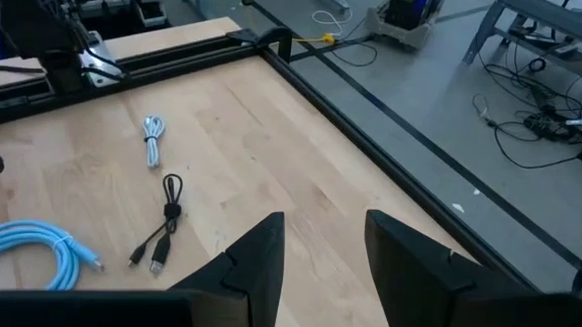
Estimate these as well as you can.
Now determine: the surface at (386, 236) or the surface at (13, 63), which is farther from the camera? surface at (13, 63)
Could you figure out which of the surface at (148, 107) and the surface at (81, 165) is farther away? surface at (148, 107)
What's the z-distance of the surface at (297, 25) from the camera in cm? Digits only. 265.8
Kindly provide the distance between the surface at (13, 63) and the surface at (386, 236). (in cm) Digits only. 77.8
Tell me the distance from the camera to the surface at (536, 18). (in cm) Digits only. 216.3
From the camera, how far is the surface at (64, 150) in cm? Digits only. 48.9
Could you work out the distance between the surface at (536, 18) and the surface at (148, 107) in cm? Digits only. 262.4
